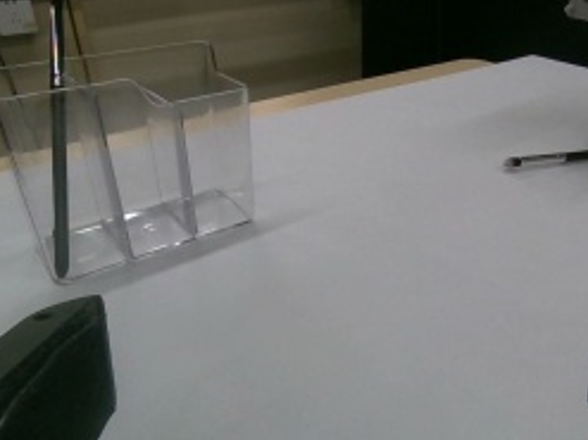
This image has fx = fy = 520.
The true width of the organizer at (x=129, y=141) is 13 cm.
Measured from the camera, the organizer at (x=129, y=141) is 26 cm away.
